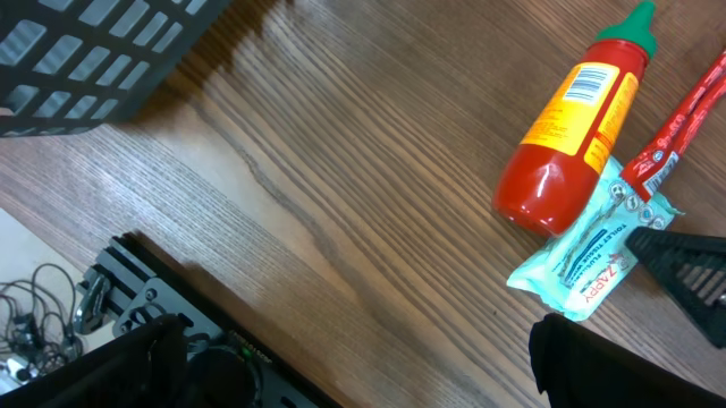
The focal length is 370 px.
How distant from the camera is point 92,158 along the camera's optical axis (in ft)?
1.061

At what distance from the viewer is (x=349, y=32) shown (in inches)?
11.88

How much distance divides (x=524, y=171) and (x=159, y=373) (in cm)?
24.1

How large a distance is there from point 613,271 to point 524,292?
68mm

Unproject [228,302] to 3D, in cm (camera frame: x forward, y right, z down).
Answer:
(33.0, -12.2, 8.7)

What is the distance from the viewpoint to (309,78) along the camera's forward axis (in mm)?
307

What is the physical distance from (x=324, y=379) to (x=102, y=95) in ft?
0.936

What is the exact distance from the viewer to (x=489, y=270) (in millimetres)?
314

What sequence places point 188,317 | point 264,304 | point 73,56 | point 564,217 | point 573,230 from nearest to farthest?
point 73,56 < point 564,217 < point 573,230 < point 188,317 < point 264,304

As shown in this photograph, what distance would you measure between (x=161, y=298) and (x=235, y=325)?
6.6 cm

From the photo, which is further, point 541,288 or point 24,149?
point 24,149

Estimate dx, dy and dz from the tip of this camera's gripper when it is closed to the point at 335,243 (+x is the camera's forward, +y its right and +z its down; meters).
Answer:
(0.223, -0.024, -0.001)

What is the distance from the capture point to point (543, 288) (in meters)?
0.283

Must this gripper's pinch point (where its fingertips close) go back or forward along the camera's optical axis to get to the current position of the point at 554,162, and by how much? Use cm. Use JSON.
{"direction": "forward", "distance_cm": 15.2}

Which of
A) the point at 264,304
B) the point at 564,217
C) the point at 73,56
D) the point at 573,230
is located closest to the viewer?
the point at 73,56

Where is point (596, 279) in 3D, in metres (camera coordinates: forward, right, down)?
(0.283, 0.180, 0.057)

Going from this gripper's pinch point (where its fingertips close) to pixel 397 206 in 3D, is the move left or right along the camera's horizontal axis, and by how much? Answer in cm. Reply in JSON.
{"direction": "right", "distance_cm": 2.9}

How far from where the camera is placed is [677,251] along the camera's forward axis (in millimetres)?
242

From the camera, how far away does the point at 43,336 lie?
0.341 metres

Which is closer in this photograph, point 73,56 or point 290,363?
point 73,56

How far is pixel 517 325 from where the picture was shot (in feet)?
1.041

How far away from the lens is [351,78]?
1.000 feet

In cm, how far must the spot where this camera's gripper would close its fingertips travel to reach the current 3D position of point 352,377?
26.5

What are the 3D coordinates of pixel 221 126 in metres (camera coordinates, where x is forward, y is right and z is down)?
(0.315, -0.122, -0.068)

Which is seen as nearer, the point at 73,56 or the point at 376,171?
the point at 73,56

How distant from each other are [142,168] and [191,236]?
0.241ft

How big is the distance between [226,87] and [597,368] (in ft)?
1.043
